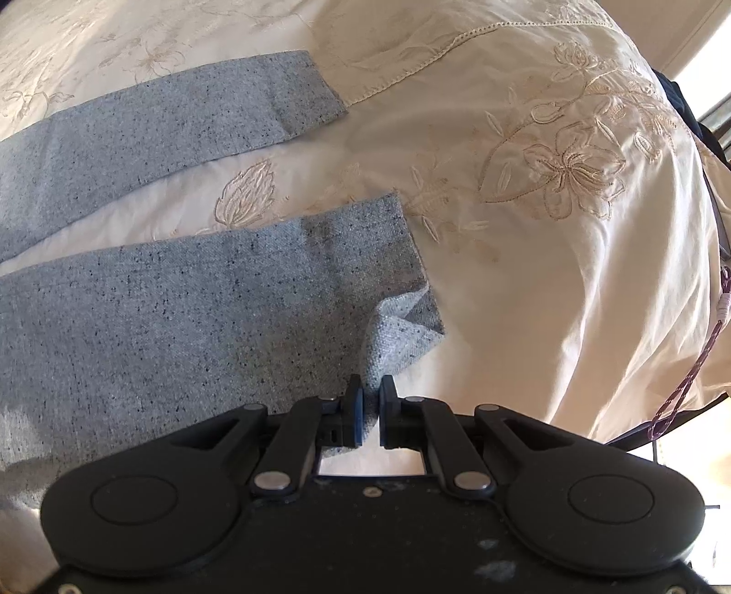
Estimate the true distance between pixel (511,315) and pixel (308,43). ~343 mm.
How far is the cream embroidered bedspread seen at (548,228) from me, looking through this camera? ~166 mm.
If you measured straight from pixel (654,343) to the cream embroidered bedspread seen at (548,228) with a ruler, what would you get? ~114 mm.
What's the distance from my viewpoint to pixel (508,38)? ~189 mm.
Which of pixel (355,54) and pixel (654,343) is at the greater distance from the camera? Pixel (355,54).
